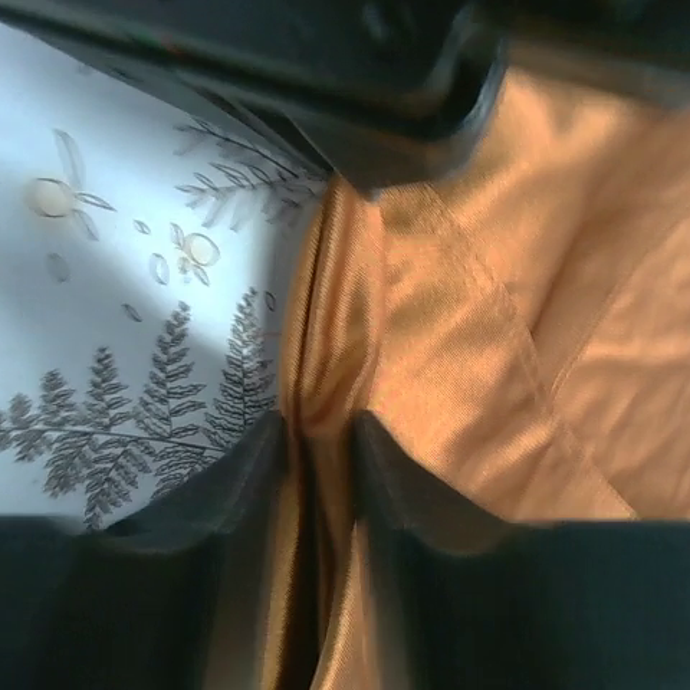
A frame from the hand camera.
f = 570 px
tcp to the cloth at column 554, row 316 along the approach axis, how far
Round it. Tell me briefly.
=> About 6 centimetres along the axis.
How far does the cloth at column 554, row 316 sit to either side of the jaws? Round it. Reply in plain English.
=> 8 centimetres to the right to line up with the cloth at column 554, row 316.
